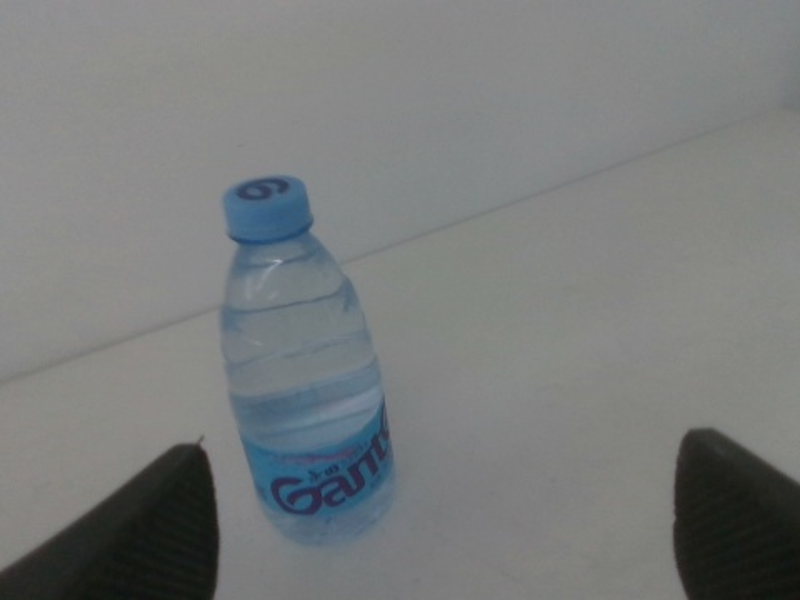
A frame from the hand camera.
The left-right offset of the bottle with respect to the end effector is 4.9 centimetres left.
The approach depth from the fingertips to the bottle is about 16.5 centimetres.
